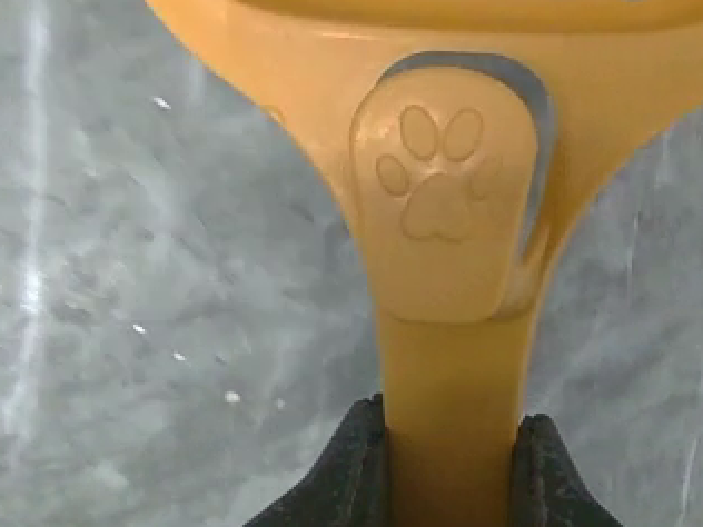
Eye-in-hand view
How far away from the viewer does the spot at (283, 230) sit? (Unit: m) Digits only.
0.217

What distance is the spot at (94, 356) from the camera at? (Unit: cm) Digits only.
22.4

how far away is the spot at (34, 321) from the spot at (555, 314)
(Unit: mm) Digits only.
117

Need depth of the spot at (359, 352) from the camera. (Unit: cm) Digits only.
22.8

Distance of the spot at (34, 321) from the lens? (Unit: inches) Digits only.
8.7

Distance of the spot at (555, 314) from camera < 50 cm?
Yes

